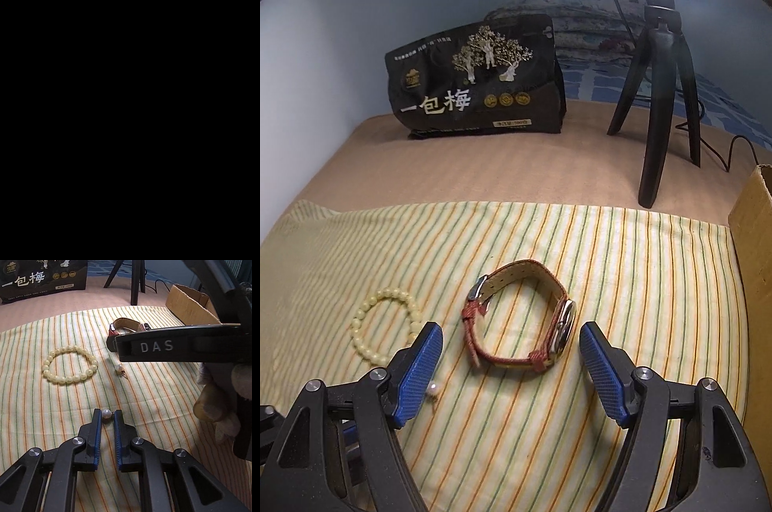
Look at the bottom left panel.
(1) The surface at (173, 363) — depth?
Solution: ~184 millimeters
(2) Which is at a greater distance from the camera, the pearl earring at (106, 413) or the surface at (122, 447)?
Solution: the pearl earring at (106, 413)
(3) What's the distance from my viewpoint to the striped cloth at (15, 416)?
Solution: ~100 millimeters
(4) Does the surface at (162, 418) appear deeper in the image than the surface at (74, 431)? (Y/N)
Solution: Y
